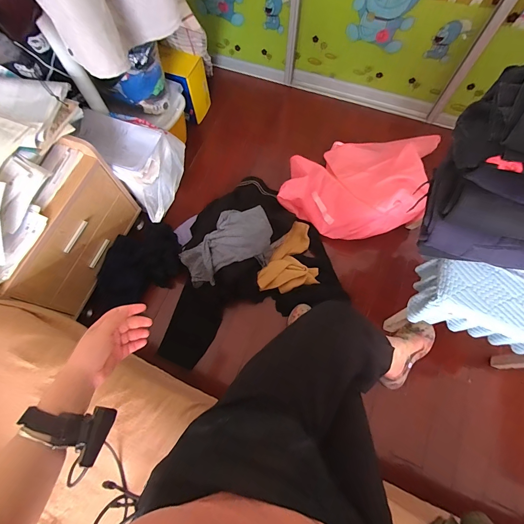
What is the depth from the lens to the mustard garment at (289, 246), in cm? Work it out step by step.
Edges: (295, 221), (295, 288)
Real span across the line of sight ≈ 25.9 cm
Span in pixels = 288 − 221 = 67 px
Focal length ≈ 300 px
Distance from the camera = focal length × real span / span in pixels = 300 × 25.9 / 67 = 116.0 cm
